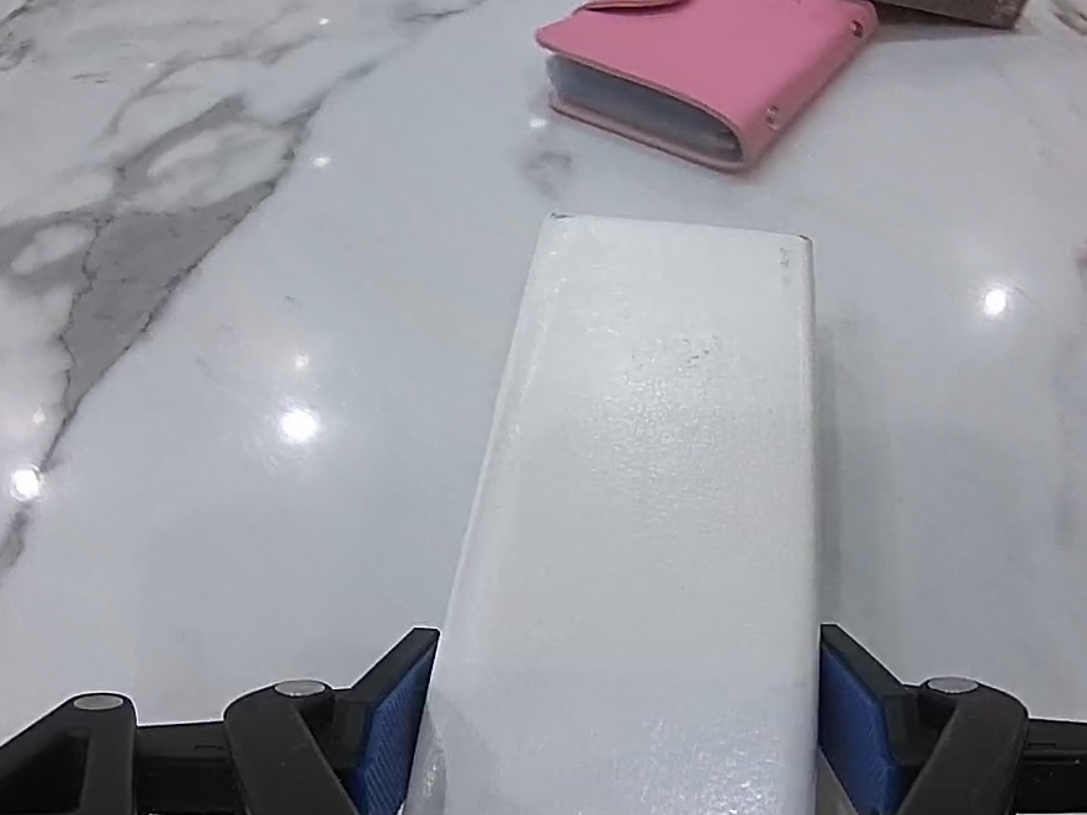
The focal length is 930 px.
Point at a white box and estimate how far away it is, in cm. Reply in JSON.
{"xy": [643, 540], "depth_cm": 13.7}
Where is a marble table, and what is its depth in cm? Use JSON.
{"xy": [137, 294], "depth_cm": 21.5}
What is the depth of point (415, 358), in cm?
20.3
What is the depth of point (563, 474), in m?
0.144
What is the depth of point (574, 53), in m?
0.240
